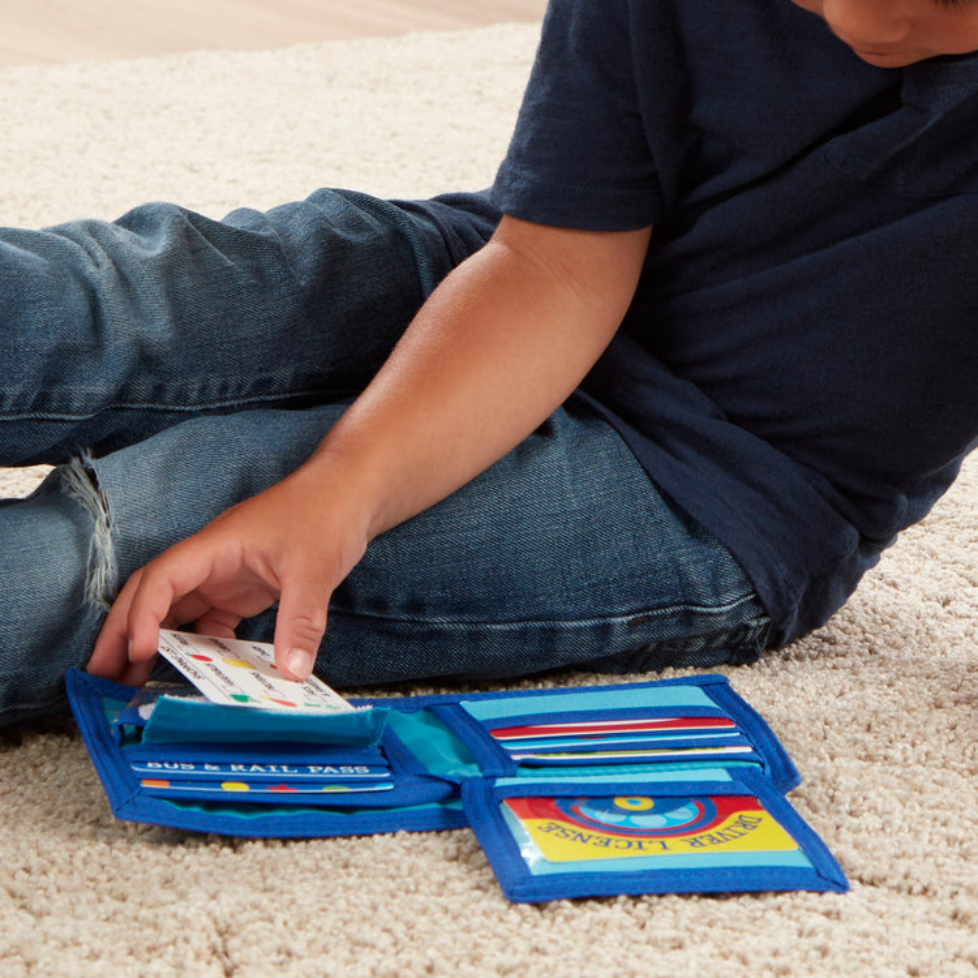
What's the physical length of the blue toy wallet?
The longest side of the blue toy wallet is approximately 22.5 cm.
